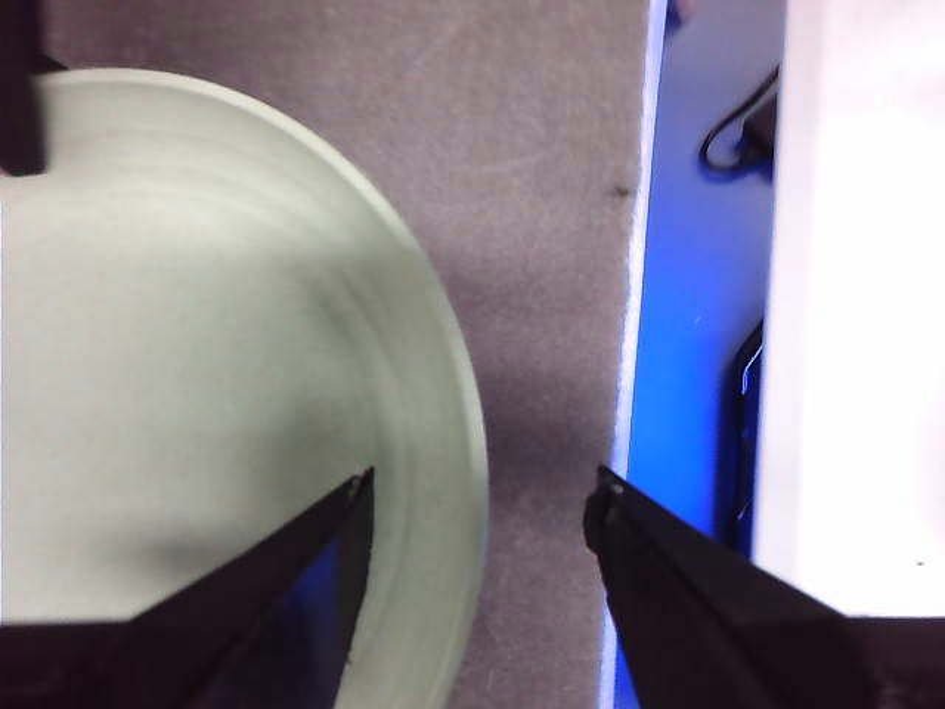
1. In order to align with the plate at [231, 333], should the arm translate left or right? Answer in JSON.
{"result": "left"}
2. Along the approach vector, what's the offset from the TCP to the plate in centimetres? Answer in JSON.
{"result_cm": 7.7}
